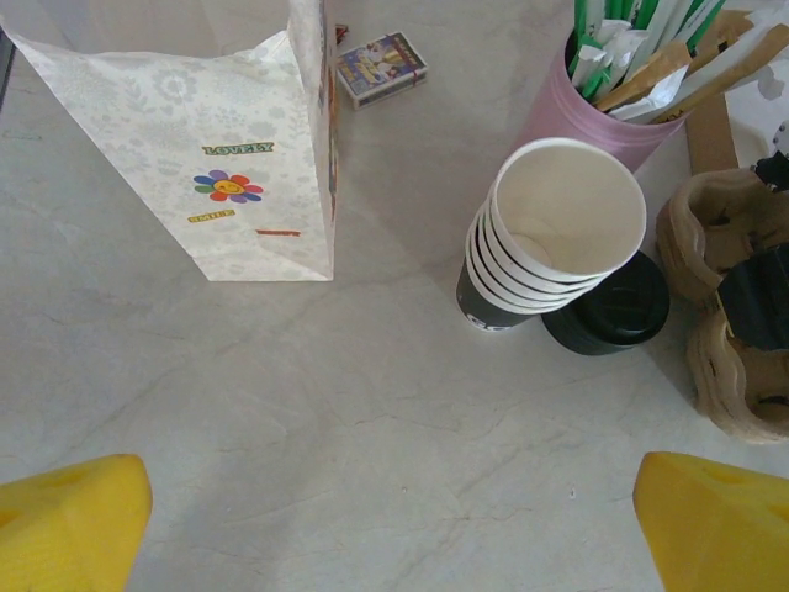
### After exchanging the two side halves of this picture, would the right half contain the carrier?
No.

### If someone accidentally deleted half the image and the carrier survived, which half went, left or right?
Left.

